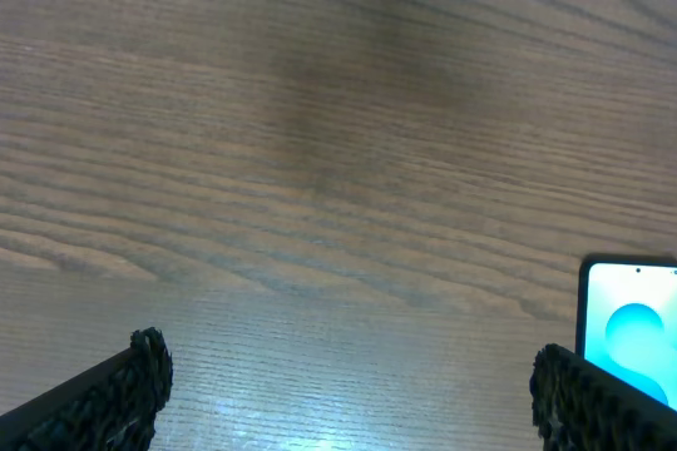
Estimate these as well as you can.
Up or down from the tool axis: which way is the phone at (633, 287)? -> down
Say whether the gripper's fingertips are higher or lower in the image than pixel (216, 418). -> higher
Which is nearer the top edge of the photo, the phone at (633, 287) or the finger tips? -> the phone at (633, 287)
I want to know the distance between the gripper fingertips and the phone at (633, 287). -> 26.5 cm
